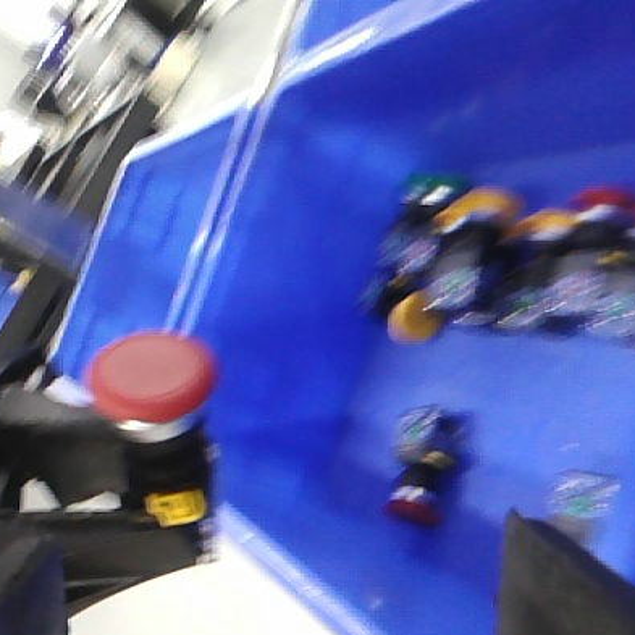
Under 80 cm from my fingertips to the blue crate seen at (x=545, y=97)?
yes

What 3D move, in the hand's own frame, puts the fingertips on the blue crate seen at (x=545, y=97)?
right: 16.3 cm, up: 5.5 cm and forward: 41.5 cm

